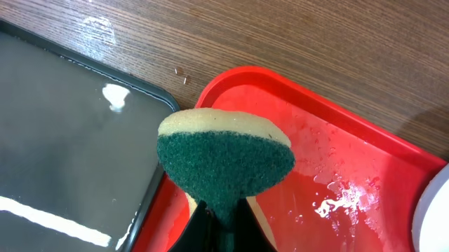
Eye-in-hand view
For my lab report, what is the width of the sponge? [meters] Digits only.
=> 0.045
Roughly how far is the sponge at (x=226, y=157) from the red tray at (x=339, y=208) in the actual scene? [meters] Digits only.
=> 0.201
Say which is nearer to the lens: the red tray or the sponge.
=> sponge
